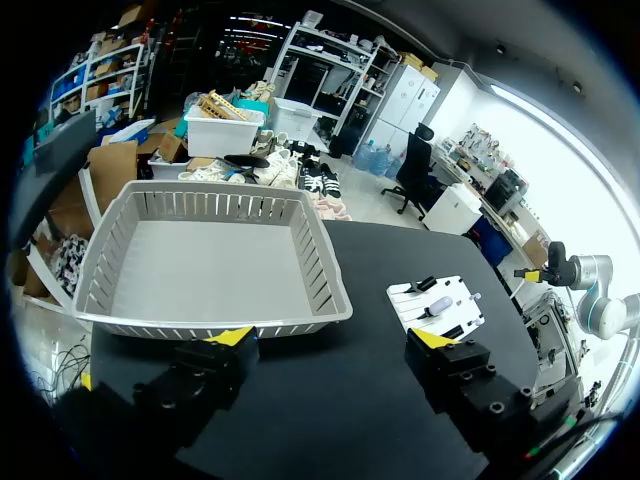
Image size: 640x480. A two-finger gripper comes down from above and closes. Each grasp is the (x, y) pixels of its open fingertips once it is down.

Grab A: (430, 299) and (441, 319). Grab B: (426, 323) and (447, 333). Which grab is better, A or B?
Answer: A

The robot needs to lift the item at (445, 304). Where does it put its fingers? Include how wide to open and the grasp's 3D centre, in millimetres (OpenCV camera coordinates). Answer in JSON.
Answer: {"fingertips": [[429, 299], [440, 319]], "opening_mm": 44, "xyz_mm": [190, 109, 358]}

